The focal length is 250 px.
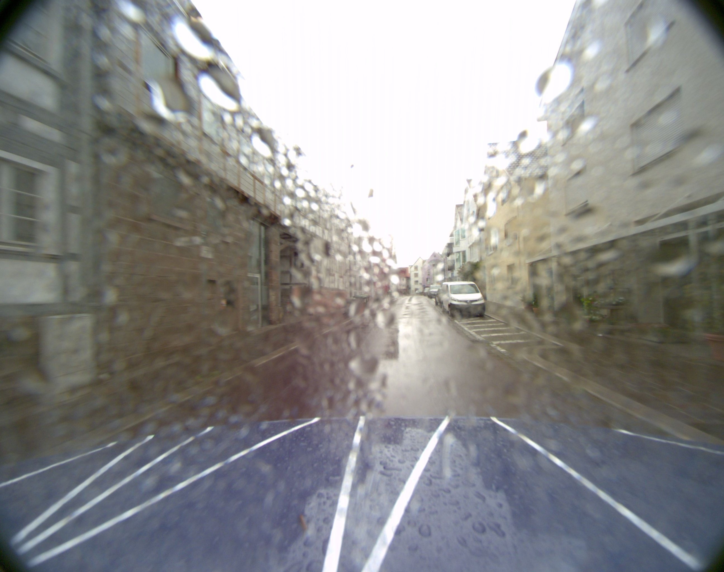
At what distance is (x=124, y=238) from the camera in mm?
4898

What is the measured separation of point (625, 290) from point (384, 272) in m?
42.9

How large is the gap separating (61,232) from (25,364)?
1915 millimetres

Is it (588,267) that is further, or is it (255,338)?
(588,267)

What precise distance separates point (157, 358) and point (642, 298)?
1182 centimetres

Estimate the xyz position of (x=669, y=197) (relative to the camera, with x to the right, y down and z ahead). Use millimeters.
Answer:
(6977, -2090, 5800)

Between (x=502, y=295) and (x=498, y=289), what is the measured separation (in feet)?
3.56

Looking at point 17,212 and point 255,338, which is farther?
point 255,338

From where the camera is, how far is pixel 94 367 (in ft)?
13.8

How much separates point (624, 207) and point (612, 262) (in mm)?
1528

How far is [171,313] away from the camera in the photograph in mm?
5879

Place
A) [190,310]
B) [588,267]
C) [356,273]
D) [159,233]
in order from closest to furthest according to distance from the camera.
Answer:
[159,233]
[190,310]
[588,267]
[356,273]

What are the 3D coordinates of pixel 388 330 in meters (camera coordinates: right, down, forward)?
(1.01, 1.71, 10.46)

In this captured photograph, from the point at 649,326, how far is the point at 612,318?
102 cm

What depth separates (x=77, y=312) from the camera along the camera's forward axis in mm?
3911

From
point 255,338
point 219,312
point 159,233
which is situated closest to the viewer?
point 159,233

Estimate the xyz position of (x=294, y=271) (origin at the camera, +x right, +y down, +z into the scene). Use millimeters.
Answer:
(-3994, -980, 14729)

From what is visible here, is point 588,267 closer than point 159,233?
No

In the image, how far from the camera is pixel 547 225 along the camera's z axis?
551 inches

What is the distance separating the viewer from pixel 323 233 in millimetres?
15862

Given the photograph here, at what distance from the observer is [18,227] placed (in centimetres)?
401

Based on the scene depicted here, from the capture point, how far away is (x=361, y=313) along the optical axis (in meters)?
16.2

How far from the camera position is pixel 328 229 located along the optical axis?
16703mm
